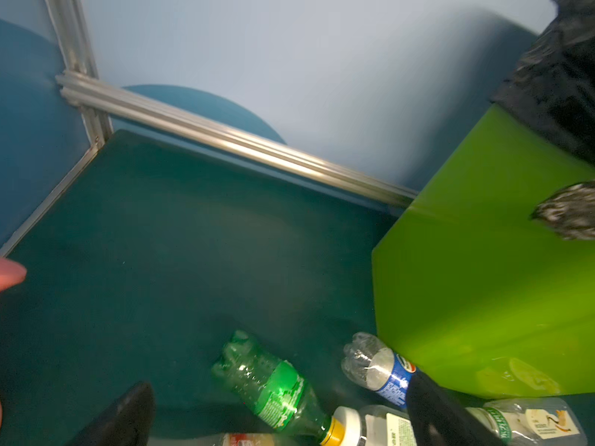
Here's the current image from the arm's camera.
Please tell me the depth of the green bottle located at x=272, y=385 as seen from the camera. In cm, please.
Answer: 26 centimeters
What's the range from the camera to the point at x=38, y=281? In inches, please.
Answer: 11 inches
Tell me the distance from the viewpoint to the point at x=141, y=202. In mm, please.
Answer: 393 millimeters
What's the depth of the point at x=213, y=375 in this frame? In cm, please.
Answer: 27 centimeters
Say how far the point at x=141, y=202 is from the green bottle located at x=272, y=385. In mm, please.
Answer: 331 millimeters
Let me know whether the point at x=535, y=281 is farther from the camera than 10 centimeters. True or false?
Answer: true
